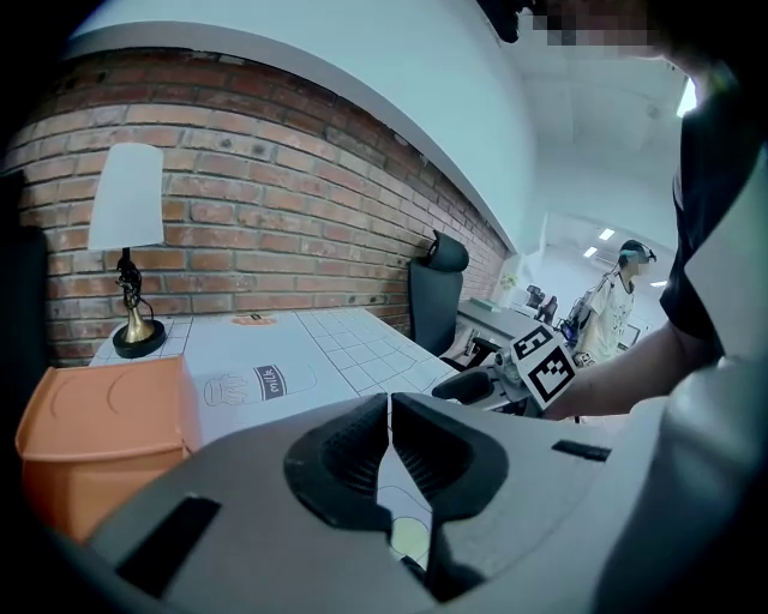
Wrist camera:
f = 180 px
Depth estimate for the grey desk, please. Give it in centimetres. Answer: 101.8 centimetres
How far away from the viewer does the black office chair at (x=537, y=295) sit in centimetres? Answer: 330.0 centimetres
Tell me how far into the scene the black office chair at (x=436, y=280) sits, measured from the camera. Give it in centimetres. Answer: 84.0 centimetres
